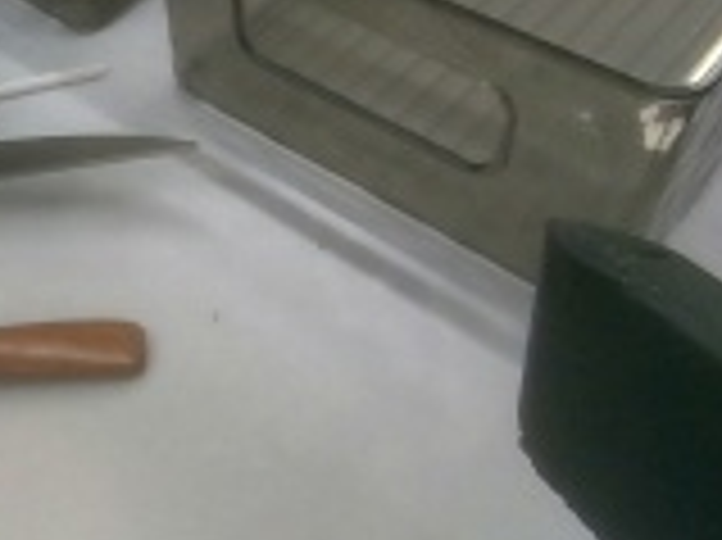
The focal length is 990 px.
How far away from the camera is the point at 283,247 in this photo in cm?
28.1

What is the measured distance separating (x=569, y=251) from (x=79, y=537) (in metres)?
0.165

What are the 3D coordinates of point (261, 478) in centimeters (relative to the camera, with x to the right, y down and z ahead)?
(-2.4, 4.9, 23.8)

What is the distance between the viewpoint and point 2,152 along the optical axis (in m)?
0.274

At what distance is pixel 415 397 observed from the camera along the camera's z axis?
10.04 inches

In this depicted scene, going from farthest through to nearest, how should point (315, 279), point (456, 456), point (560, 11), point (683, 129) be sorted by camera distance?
point (560, 11) > point (315, 279) > point (456, 456) > point (683, 129)

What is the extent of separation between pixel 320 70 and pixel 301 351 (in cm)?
8.3

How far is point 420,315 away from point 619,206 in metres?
0.057

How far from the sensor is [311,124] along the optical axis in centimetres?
28.7

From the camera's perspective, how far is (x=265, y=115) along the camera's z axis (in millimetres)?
297

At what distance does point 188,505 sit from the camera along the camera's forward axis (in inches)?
9.13

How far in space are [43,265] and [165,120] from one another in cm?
6.7

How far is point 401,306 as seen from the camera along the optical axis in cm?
27.1

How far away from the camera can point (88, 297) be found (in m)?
0.266

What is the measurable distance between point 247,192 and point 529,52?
0.333ft

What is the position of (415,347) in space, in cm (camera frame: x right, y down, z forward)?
(1.2, 2.0, 26.4)

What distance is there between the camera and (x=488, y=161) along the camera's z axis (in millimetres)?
257

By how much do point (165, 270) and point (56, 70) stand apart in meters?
0.097

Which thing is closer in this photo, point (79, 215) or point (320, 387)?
point (320, 387)

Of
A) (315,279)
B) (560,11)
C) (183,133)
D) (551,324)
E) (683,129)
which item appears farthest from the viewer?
(560,11)

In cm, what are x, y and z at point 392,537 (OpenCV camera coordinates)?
(0.6, 6.0, 23.2)
